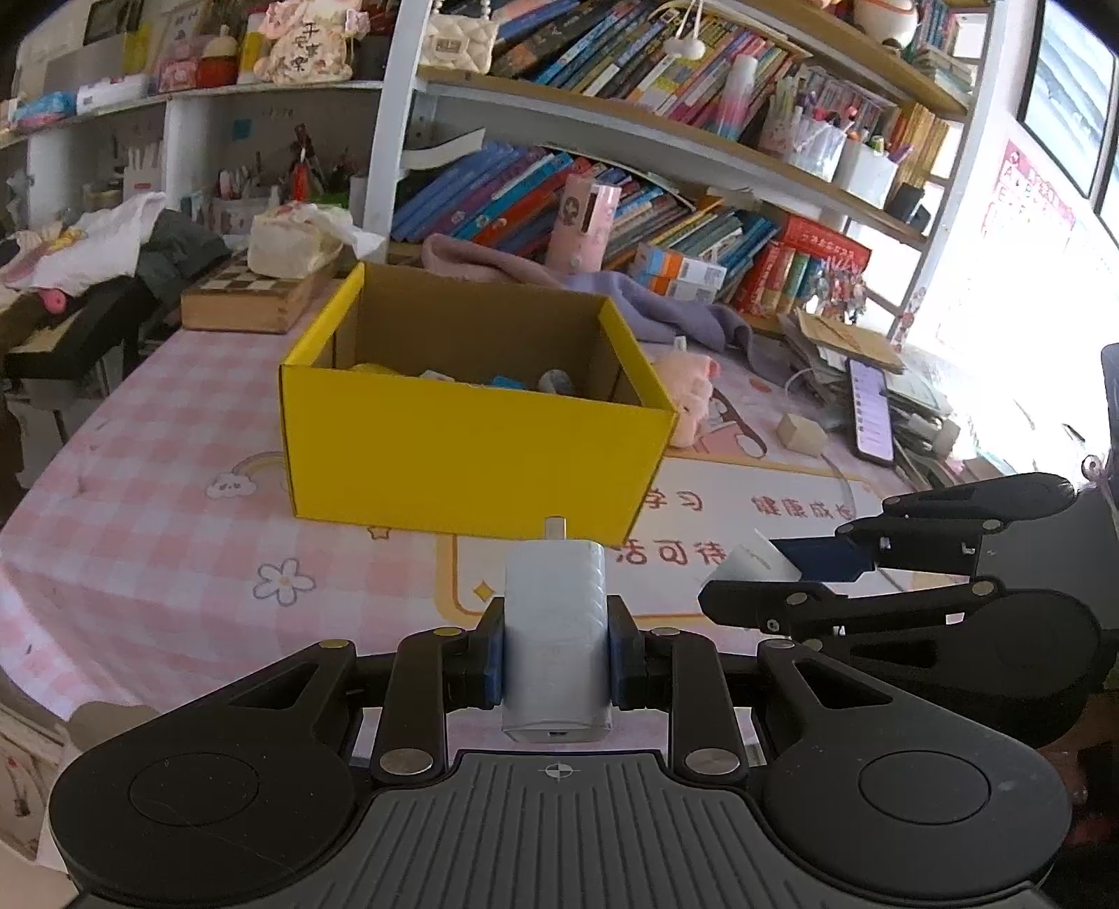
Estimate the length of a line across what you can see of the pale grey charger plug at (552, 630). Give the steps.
Physical span ≈ 2.2 cm
Edge pixels: (505, 632), (608, 629)
Span in pixels = √((608 - 505)² + (632 - 629)²) = 103 px
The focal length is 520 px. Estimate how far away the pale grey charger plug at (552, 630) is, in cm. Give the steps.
Distance = focal length · physical span / span in pixels = 520 · 2.2 / 103 = 11.1 cm
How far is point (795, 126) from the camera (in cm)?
59.4
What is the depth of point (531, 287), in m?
0.45
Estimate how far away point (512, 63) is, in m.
0.57
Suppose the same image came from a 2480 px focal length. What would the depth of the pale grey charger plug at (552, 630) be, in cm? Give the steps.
Distance = focal length · physical span / span in pixels = 2480 · 2.2 / 103 = 53.0 cm
